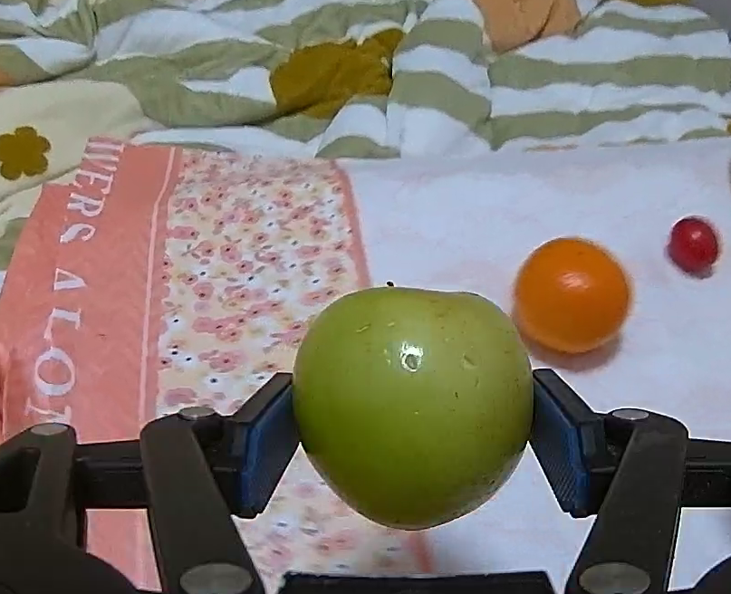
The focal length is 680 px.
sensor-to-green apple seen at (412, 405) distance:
121 millimetres
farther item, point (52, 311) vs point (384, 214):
Point (384, 214)
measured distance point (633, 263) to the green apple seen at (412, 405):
293 millimetres
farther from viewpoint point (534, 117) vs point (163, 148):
Point (534, 117)
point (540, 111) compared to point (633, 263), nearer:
Point (633, 263)
